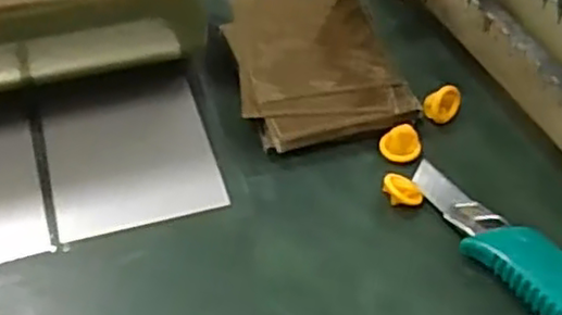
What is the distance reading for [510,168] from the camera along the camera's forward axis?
15.17 inches

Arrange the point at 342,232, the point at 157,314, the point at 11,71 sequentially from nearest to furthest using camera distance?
the point at 157,314
the point at 342,232
the point at 11,71

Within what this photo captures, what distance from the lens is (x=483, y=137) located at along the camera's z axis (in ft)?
1.31

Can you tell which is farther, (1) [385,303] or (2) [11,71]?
(2) [11,71]

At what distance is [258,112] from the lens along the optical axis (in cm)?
38.7

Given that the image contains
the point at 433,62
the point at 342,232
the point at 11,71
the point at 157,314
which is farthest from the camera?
the point at 433,62

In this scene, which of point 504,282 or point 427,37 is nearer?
point 504,282

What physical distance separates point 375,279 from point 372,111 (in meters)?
0.10

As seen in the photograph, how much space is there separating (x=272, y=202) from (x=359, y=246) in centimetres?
4.8

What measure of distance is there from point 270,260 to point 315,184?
55 millimetres

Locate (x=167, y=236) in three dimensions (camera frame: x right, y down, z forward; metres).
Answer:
(-0.052, 0.036, 0.348)

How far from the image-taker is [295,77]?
1.323 ft

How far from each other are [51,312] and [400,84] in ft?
0.69

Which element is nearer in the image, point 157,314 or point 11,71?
point 157,314

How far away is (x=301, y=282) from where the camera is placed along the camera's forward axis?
32.8 centimetres

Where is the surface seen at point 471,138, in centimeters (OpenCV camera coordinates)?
(10.1, -1.0, 39.7)

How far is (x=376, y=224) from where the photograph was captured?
35.5 cm

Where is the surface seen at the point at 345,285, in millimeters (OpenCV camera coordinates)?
(28, 56, 328)

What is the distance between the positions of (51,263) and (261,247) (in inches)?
3.66

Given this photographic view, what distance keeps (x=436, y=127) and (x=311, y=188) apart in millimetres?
80

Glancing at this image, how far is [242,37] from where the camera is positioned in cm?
42.7

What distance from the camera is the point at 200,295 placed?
321mm

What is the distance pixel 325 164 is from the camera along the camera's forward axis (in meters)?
0.38
